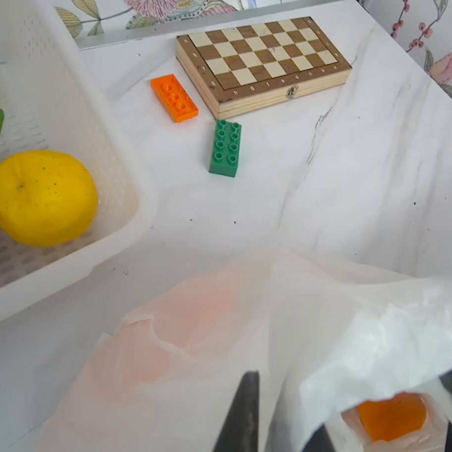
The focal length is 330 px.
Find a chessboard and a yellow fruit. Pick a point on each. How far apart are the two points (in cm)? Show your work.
Chessboard: pixel (252, 66), depth ~ 46.0 cm
Yellow fruit: pixel (40, 188), depth ~ 25.5 cm
Difference across the image ~ 22.3 cm
Depth difference = 46.0 - 25.5 = 20.5 cm
Total distance = sqrt(difference across the image**2 + depth difference**2) = sqrt(22.3**2 + 20.5**2) = 30.3 cm
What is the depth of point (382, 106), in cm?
55.1
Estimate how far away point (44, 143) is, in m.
0.347
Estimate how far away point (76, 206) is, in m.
0.270
